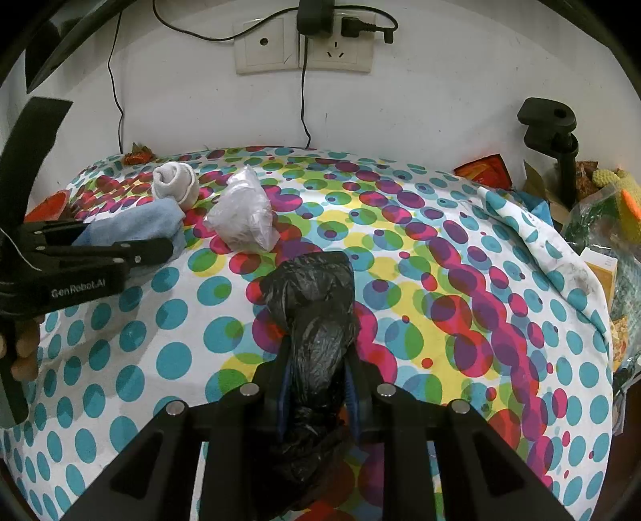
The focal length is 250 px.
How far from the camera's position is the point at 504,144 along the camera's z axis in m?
0.226

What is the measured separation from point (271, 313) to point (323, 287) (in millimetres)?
30

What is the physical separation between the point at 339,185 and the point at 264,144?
155 mm

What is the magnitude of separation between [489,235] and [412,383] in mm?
177

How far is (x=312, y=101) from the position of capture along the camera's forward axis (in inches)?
10.04

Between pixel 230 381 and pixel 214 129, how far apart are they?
0.349m

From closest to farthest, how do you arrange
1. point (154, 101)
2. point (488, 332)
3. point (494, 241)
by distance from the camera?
point (488, 332) → point (494, 241) → point (154, 101)

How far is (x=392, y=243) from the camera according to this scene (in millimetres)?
186

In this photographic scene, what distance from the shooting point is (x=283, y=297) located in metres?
0.123

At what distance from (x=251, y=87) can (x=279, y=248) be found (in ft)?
0.802

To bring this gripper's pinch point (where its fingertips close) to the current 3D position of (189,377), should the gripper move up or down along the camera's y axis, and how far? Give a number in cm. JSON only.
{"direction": "down", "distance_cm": 2.0}

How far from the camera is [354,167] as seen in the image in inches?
10.72

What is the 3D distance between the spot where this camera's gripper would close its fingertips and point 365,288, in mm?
51

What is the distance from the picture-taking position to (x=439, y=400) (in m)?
0.108

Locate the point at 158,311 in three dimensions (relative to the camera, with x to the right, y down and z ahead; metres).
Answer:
(-0.109, 0.024, 0.143)

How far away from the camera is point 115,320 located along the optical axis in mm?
136

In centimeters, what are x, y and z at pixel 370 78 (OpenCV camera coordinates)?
(6.5, -23.6, 21.7)

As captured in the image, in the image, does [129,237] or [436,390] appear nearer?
[436,390]

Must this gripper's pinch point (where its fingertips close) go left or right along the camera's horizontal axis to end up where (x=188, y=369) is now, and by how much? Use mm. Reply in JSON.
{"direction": "left", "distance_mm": 73}

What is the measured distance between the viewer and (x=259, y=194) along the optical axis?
0.544 ft

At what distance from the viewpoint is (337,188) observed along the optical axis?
23.9cm

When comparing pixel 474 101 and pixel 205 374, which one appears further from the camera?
pixel 474 101

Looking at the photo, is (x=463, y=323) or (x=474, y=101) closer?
(x=463, y=323)

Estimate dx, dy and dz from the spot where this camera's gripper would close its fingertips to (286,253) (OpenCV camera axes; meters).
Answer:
(-0.023, -0.054, 0.049)

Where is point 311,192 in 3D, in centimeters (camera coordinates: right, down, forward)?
(-0.4, -8.4, 23.4)

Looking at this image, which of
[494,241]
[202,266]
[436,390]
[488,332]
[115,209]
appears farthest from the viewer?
[115,209]

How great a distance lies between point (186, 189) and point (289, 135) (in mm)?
183
